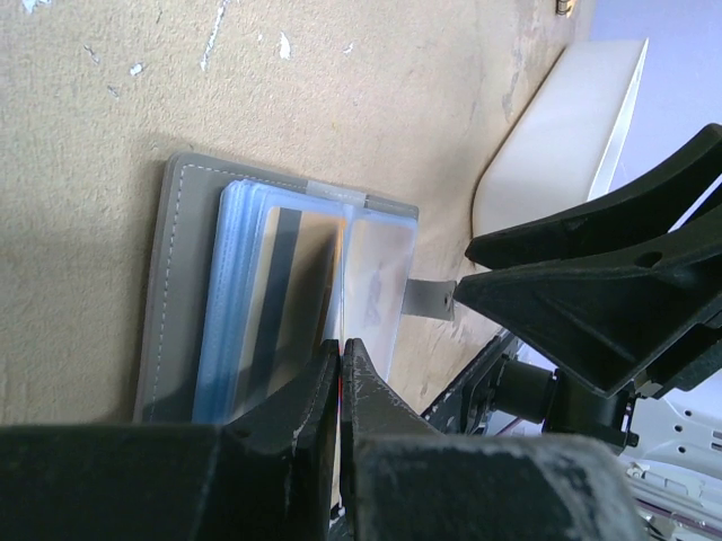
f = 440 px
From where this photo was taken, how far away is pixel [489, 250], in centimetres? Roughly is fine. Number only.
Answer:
23
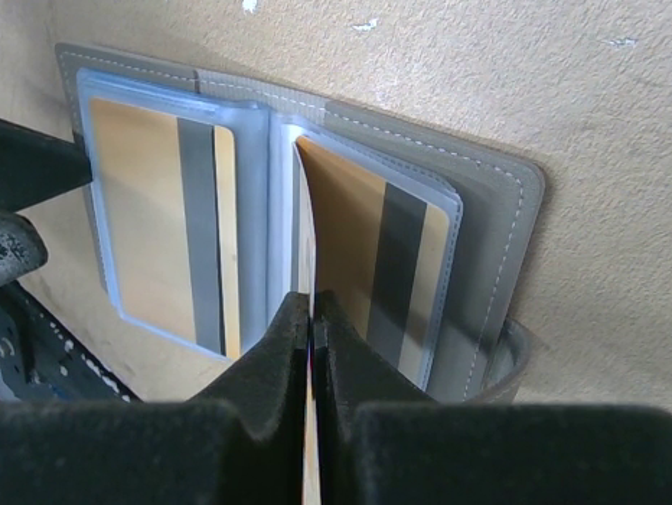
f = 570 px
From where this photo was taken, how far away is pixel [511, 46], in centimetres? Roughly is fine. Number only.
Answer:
11
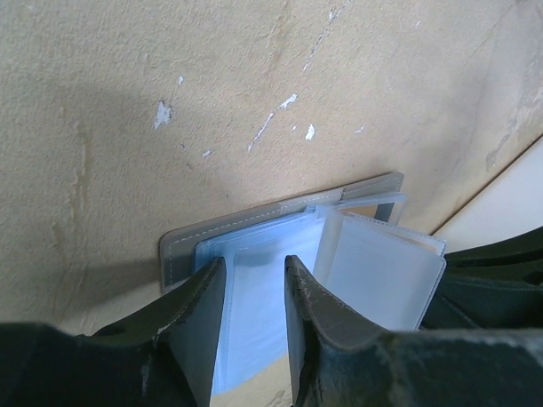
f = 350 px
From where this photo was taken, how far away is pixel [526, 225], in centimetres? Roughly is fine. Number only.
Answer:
31
